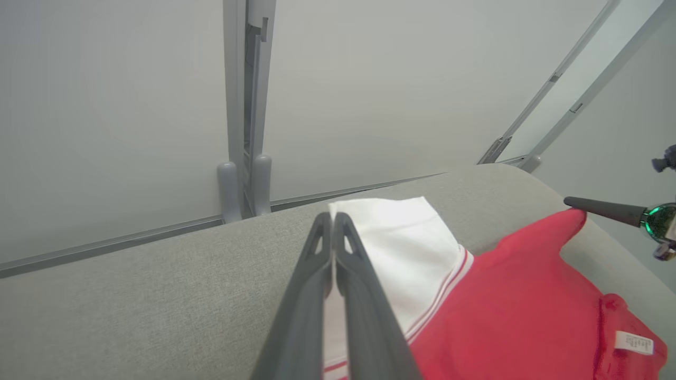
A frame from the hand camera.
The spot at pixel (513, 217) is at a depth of 42.8 cm.
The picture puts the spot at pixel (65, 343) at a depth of 17.1 cm.
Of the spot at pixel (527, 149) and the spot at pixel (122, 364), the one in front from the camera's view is the spot at pixel (122, 364).
